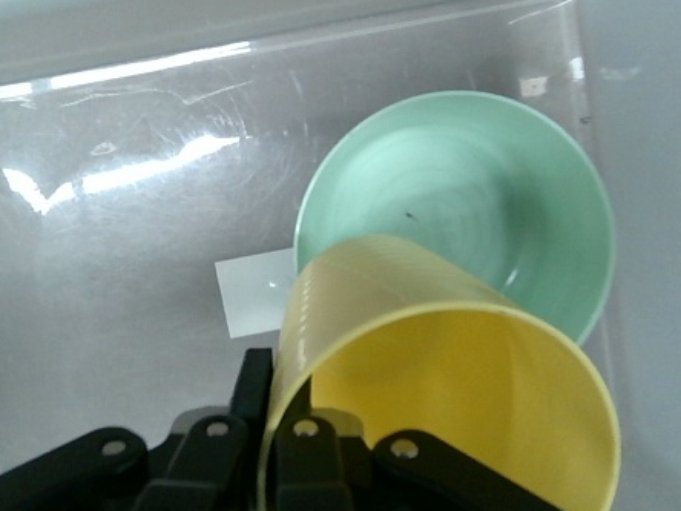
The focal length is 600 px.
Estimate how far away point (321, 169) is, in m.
0.240
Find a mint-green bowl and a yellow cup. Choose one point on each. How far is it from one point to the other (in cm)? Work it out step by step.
Mint-green bowl: pixel (470, 175), depth: about 26.7 cm
Yellow cup: pixel (405, 344), depth: about 21.5 cm
Gap in the image plane: about 7.2 cm
Depth gap = 26.7 - 21.5 = 5.2 cm
Total distance = sqrt(gap in the image plane^2 + depth gap^2) = sqrt(7.2^2 + 5.2^2) = 8.9 cm
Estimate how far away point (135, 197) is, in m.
0.264
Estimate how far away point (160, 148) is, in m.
0.262
